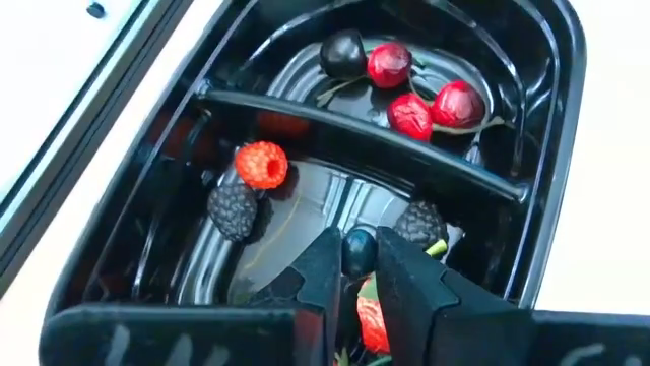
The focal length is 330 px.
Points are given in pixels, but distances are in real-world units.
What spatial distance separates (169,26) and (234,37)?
8.9 cm

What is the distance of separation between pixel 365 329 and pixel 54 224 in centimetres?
18.9

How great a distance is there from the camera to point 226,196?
0.514ft

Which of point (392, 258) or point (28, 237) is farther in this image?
point (28, 237)

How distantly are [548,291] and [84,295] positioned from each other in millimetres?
187

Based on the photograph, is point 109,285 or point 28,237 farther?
point 28,237

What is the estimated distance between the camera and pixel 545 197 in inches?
4.12

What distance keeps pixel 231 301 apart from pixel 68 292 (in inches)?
2.49

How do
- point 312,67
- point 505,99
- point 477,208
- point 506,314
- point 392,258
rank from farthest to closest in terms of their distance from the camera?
point 312,67
point 505,99
point 477,208
point 392,258
point 506,314

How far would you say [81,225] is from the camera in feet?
0.611

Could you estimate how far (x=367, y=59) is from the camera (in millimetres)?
172

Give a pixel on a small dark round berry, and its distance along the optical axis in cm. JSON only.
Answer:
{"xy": [358, 247], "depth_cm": 9.9}

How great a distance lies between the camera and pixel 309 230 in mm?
160

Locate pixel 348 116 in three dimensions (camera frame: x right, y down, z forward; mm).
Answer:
(9, -29, 137)

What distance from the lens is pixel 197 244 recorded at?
16.2 cm

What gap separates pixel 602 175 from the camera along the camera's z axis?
0.146m

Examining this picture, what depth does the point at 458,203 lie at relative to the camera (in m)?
0.137

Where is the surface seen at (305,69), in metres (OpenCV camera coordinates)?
(-0.013, -0.065, 0.184)

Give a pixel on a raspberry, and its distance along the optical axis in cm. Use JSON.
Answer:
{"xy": [261, 164], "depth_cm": 15.5}
